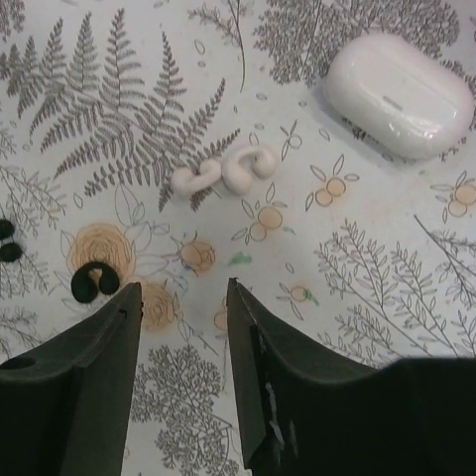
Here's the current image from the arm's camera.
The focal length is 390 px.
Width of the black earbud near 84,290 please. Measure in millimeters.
18
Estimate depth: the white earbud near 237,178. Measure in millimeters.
194
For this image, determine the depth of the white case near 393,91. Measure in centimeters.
17.1
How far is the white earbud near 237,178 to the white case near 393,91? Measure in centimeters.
7.8
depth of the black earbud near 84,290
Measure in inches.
8.6
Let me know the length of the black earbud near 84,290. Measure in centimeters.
2.7
